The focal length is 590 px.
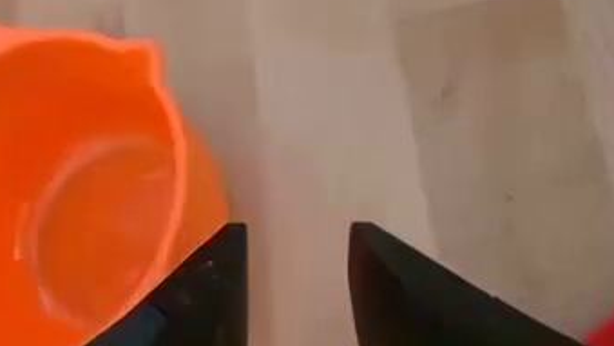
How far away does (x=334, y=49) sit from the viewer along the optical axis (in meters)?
0.188

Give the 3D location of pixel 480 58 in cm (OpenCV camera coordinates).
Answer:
(5.1, -3.4, 18.0)

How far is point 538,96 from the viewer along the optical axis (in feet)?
0.568

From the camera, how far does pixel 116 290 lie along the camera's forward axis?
0.172 metres

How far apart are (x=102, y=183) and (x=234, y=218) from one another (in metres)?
0.046

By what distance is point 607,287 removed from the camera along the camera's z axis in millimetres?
155

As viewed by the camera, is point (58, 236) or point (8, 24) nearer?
point (58, 236)

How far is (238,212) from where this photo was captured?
176 millimetres

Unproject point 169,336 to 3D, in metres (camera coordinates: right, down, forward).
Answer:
(-0.015, 0.018, 0.064)

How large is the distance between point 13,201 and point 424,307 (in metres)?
0.146

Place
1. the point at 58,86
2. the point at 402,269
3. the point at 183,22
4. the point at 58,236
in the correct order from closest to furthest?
the point at 402,269 → the point at 58,86 → the point at 58,236 → the point at 183,22

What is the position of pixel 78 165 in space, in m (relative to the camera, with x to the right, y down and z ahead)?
(-0.074, -0.002, 0.184)

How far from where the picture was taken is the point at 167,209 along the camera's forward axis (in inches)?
7.03

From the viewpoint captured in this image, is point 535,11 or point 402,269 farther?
point 535,11

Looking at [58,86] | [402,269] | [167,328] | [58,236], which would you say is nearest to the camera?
[167,328]

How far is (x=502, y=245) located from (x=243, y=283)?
0.320ft

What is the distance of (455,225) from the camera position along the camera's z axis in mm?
166

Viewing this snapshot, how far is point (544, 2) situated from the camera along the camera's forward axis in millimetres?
182

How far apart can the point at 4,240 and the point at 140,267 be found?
0.043 m

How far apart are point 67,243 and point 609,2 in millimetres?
179

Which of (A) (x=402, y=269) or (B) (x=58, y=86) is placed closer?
(A) (x=402, y=269)

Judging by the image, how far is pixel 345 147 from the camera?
178 mm
